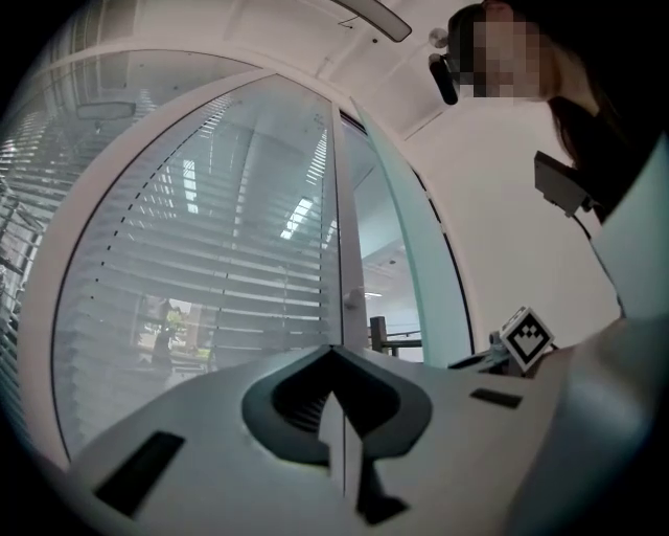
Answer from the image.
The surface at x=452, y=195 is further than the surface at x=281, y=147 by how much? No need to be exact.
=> 83 centimeters.
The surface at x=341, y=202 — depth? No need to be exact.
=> 33 centimeters.
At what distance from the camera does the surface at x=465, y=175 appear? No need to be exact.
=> 105 centimeters.
